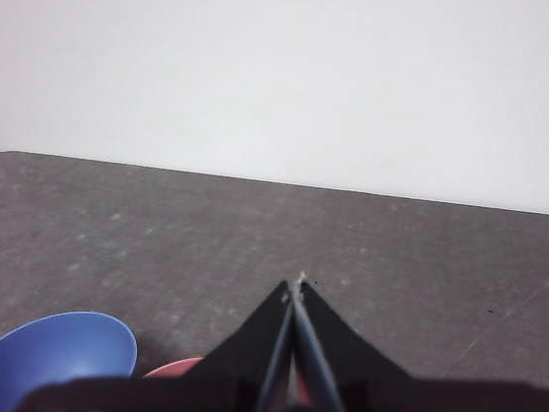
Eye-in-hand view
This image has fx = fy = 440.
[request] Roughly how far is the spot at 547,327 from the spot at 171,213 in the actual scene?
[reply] 58.5 cm
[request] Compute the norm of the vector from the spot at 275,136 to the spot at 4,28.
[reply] 55.5 cm
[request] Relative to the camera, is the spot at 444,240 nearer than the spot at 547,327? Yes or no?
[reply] no
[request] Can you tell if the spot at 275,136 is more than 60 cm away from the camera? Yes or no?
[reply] yes
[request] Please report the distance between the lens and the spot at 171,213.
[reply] 77.8 cm
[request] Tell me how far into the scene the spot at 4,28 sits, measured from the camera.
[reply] 86.7 cm
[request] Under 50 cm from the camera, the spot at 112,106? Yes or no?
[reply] no
